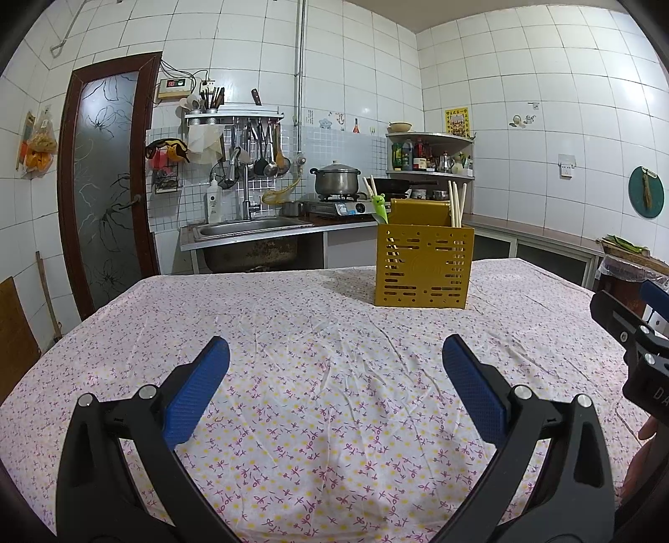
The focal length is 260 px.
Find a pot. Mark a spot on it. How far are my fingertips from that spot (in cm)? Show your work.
Where the fingertips would meet: at (333, 333), depth ≈ 13.1 cm
Pot: at (338, 178), depth ≈ 133.6 cm
Forward = object depth - fingertip depth = 133.6 - 13.1 = 120.5 cm
Right of the fingertips ≈ 2.1 cm
Down from the fingertips ≈ -51.0 cm
Distance = √(forward² + right² + down²) = √(120.5² + 2.1² + (-51.0)²) = 130.9 cm
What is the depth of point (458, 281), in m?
0.374
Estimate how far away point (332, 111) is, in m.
1.614
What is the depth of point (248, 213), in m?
1.370
